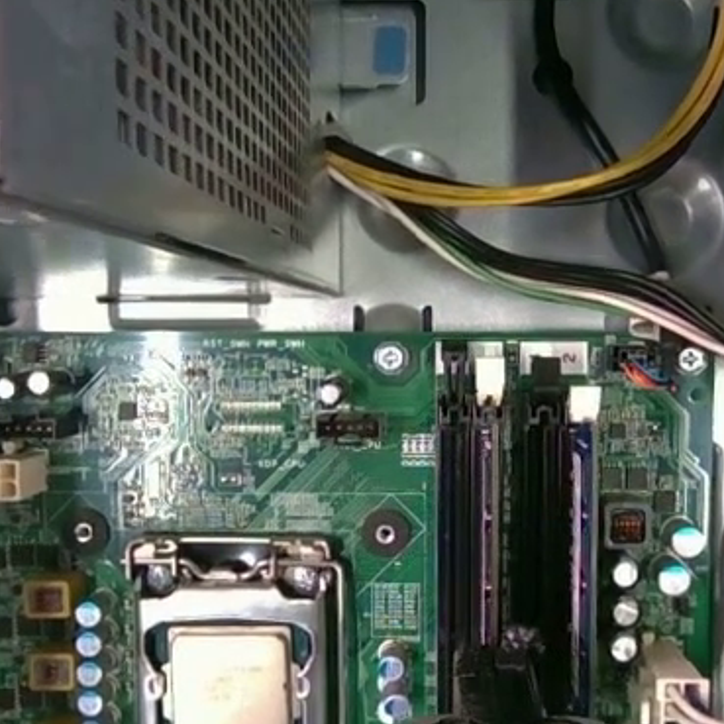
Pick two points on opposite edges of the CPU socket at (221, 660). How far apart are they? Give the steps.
Actual size ≈ 4.9 cm
Endpoints: (139, 667), (342, 652)
Size in the image = √((342 − 139)² + (667 − 652)²) = 204 px
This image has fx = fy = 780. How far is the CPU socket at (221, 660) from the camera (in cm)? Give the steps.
Distance = focal length × actual size ÷ size in the image = 780 × 4.9 ÷ 204 = 18.7 cm
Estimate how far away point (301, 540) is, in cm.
19.0
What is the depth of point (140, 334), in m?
0.190
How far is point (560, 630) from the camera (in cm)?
17.6
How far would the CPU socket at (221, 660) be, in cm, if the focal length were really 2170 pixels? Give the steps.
Distance = focal length × actual size ÷ size in the image = 2170 × 4.9 ÷ 204 = 52.1 cm
